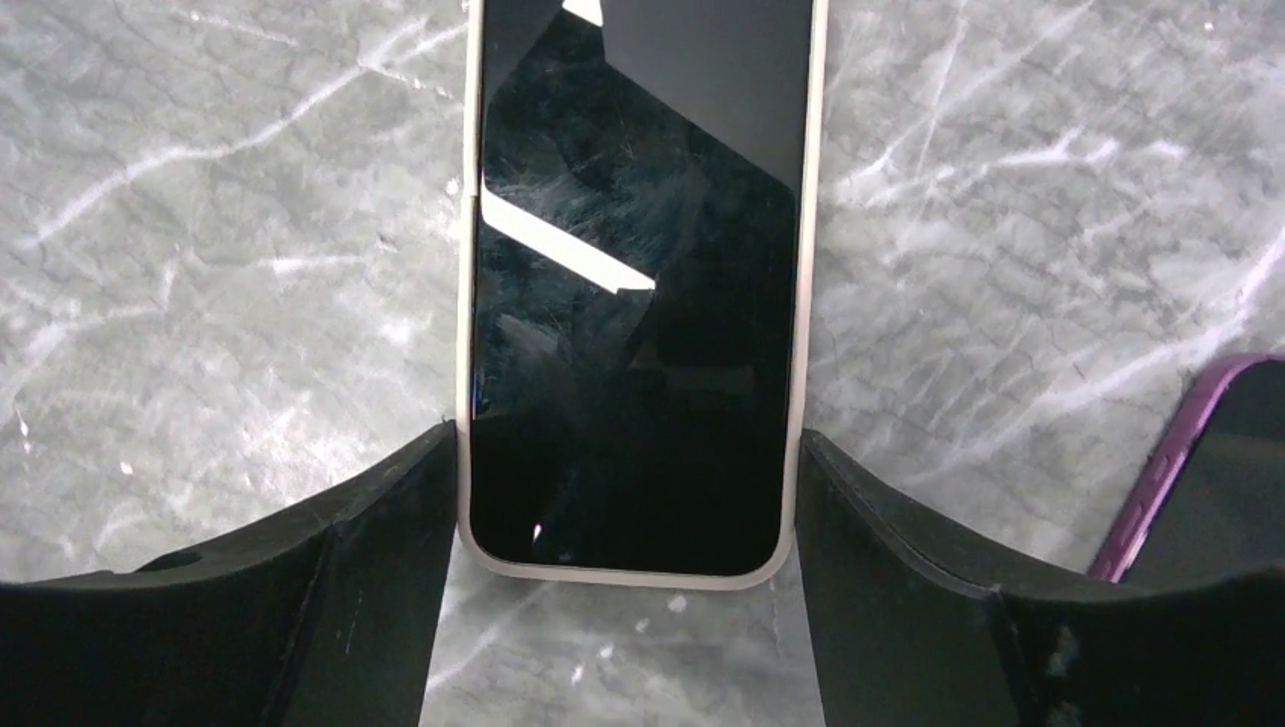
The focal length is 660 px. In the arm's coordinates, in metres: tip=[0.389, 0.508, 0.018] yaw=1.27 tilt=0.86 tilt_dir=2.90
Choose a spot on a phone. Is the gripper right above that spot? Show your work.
Phone: pixel (644, 109)
Going straight down, the gripper lands at: (629, 442)
Gap right in the image ≈ 0.004 m
Gap up in the image ≈ 0.076 m
Image right, in the arm's axes = (cos(yaw), sin(yaw)) = (cos(1.27), sin(1.27)) = (0.296, 0.955)
Image up, in the arm's axes = (-sin(yaw), cos(yaw)) = (-0.955, 0.296)
Move = gap right * image right + gap up * image up = 0.004 * (0.296, 0.955) + 0.076 * (-0.955, 0.296) = (-0.071, 0.026) m
New position = tip + move = (0.389, 0.508) + (-0.071, 0.026) = (0.318, 0.534) m
Distance to move = sqrt((-0.071)^2 + 0.026^2) = 0.076 m
Lined up (within 0.02 m)? 0.076 >= 0.02, so no
